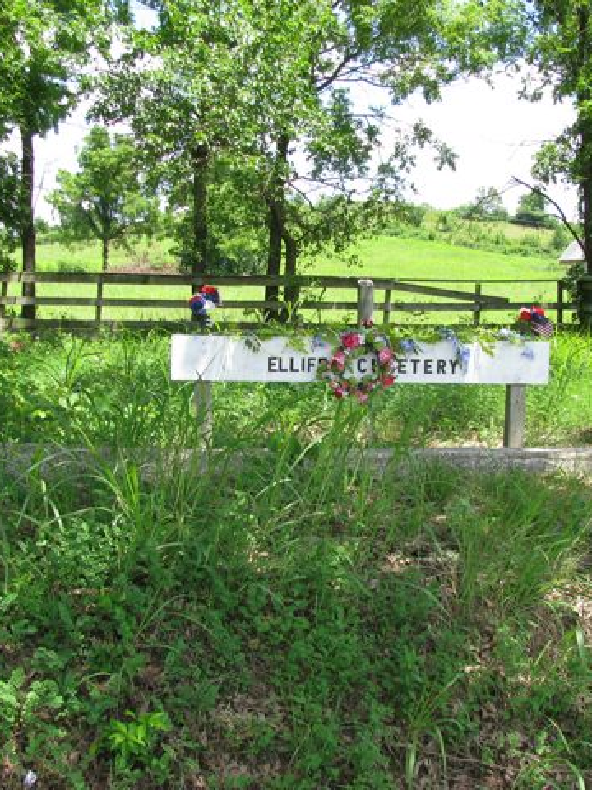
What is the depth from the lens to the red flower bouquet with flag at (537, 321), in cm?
502.0
